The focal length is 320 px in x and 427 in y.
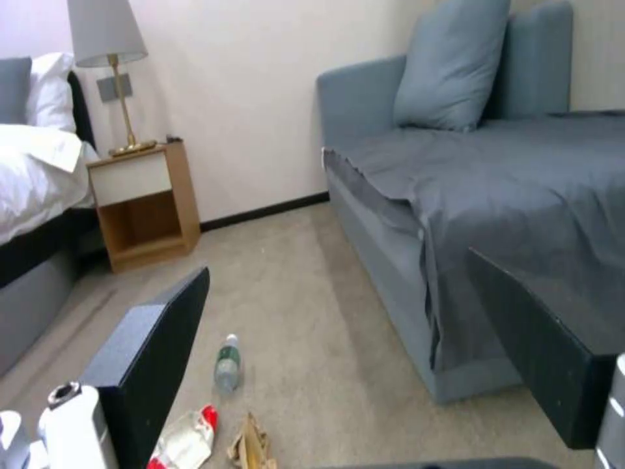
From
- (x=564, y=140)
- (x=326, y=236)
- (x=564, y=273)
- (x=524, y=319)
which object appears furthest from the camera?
(x=326, y=236)

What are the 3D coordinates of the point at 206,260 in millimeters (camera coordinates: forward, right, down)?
(1588, -523, 109)

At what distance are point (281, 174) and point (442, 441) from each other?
1.584m

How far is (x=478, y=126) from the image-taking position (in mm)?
1168

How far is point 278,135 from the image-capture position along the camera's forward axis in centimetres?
194.2

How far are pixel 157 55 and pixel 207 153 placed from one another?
18.62 inches

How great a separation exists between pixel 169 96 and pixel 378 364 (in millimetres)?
1662

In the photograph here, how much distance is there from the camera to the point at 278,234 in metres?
1.702

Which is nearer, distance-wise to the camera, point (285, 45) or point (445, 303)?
point (445, 303)

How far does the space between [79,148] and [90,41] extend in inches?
15.82

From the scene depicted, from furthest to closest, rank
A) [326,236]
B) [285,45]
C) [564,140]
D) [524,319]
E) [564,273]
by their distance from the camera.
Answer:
[285,45] > [326,236] > [564,140] > [564,273] > [524,319]

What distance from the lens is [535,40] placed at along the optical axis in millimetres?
1063

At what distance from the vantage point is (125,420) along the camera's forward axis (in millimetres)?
72

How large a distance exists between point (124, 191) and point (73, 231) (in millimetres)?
259

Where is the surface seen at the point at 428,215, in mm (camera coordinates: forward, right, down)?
(507, 184, -18)

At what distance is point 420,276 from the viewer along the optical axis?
1.738ft

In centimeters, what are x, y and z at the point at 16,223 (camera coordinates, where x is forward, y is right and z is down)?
(111.6, -103.7, -1.8)

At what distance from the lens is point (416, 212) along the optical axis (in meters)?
0.533

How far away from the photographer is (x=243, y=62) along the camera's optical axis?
1836mm

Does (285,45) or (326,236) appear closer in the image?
(326,236)

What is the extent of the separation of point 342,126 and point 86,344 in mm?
1391

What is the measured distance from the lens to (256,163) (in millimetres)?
1961
